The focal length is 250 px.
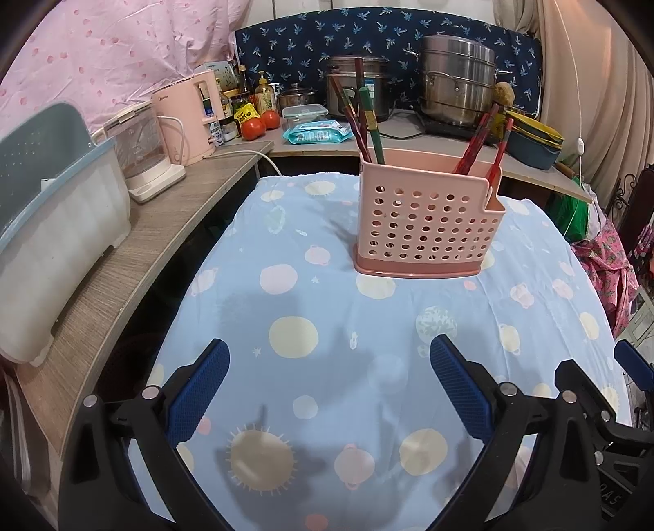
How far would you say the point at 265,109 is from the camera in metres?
0.879

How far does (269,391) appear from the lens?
8.65 inches

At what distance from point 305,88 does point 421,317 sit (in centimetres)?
107.4

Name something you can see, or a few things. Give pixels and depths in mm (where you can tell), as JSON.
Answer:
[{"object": "wooden counter", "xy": [135, 245], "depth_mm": 330}, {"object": "white-and-teal bin", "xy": [53, 229]}, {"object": "pink kettle", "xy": [186, 119], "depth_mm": 490}, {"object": "pink perforated utensil basket", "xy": [425, 223], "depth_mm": 260}, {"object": "clear jug", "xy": [141, 155]}, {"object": "blue dotted tablecloth", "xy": [327, 311], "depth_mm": 283}]

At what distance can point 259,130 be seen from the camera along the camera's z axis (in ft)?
2.375

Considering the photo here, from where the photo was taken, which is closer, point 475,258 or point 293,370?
point 293,370

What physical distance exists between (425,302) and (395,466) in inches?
7.42

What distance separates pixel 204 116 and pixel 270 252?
49.5 cm

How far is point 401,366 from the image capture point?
23.2 cm

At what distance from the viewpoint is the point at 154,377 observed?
0.728 ft

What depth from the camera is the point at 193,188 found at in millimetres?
454

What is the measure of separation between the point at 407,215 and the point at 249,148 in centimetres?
51.1

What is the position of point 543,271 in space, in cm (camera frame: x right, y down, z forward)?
(35.9, 1.0, 30.3)

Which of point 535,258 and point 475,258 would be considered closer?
point 475,258

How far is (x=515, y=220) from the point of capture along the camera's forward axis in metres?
0.401

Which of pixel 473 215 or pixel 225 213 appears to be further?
pixel 225 213

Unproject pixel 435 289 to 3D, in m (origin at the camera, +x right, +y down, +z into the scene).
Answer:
(0.136, 0.031, 0.296)

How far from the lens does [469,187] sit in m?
0.222
